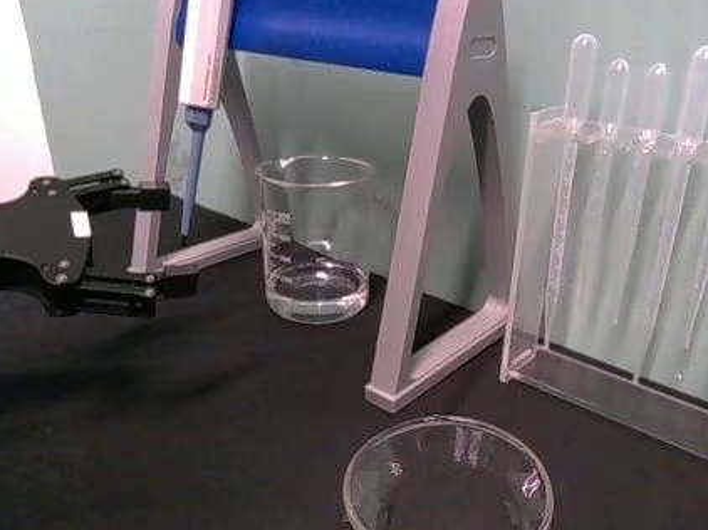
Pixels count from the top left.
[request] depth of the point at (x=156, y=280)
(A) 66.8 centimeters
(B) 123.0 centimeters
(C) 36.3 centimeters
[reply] C
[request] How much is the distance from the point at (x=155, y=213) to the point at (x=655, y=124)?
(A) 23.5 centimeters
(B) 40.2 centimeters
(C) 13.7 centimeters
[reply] B
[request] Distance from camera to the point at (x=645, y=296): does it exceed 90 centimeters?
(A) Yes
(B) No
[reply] B
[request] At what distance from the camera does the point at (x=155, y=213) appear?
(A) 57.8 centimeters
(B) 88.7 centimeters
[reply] A
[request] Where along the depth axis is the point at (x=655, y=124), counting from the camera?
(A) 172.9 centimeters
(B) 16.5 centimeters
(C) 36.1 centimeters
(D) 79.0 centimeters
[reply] C
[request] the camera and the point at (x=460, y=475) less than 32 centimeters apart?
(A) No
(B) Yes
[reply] B
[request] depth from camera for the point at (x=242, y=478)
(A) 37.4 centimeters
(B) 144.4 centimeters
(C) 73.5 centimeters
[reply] A
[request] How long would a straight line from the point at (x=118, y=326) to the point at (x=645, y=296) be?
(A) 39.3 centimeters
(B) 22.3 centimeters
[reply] A
